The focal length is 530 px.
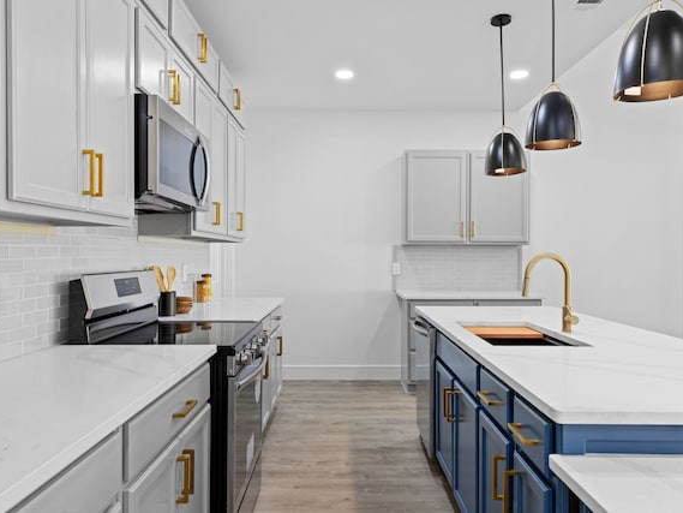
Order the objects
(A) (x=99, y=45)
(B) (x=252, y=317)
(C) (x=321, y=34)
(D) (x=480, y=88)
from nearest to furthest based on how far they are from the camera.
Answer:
(A) (x=99, y=45) → (B) (x=252, y=317) → (C) (x=321, y=34) → (D) (x=480, y=88)

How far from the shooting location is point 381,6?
9.66 feet

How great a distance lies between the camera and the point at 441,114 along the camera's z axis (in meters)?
5.14

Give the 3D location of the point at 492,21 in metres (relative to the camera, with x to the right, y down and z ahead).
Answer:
(0.89, -1.39, 3.10)

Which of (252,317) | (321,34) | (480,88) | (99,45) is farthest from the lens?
(480,88)

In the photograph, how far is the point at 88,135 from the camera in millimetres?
1675

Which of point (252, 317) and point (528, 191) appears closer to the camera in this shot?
point (252, 317)

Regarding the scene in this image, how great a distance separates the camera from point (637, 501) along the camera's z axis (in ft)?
2.95

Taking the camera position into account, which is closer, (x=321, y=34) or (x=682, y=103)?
(x=321, y=34)

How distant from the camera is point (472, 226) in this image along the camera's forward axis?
4.76 meters

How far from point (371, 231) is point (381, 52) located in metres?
1.90

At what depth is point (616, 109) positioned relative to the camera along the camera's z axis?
200 inches

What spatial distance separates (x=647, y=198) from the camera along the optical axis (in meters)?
4.98

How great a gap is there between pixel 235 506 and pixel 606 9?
3.13 m

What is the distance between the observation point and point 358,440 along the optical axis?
11.3ft

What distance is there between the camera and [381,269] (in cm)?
513

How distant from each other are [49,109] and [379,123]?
396cm

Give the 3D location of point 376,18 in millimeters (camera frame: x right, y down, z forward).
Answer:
(205, -1397, 3097)

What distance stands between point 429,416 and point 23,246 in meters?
2.19

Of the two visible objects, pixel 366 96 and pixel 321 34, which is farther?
pixel 366 96

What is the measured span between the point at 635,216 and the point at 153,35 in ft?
15.1

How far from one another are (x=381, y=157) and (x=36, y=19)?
12.9 feet

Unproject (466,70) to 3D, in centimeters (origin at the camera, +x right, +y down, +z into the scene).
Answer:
(94, -141, 397)
